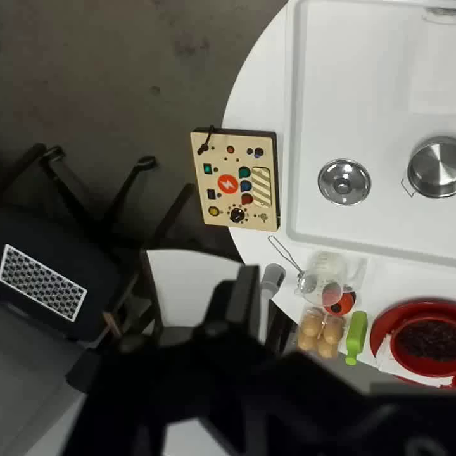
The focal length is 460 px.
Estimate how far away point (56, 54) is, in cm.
166.9
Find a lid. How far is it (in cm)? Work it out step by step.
Pixel: (343, 181)
Opposite edges: (318, 182), (370, 182)
Size in the image = 370 - 318 = 52 px
Real size: about 9.4 cm
Depth = focal length * real size / size in the image = 460 * 9.4 / 52 = 83.2 cm
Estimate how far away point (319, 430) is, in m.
0.080
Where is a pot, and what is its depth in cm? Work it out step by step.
Pixel: (441, 167)
Opposite edges: (438, 198), (443, 136)
Size in the image = sqrt((443 - 438)^2 + (198 - 136)^2) = 62 px
Real size: about 10.1 cm
Depth = focal length * real size / size in the image = 460 * 10.1 / 62 = 74.9 cm
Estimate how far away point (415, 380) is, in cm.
109.2
